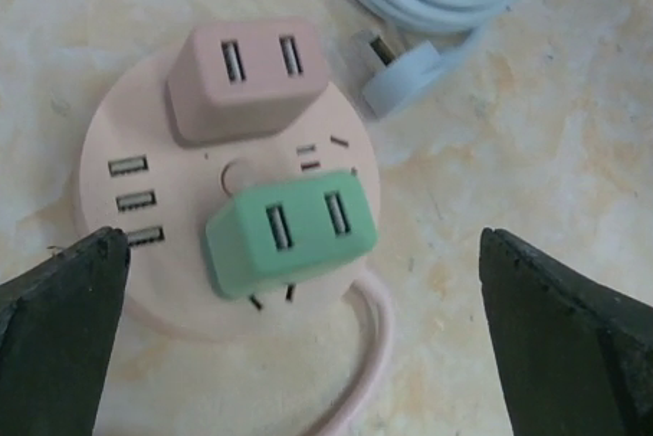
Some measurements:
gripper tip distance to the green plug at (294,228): 2 centimeters
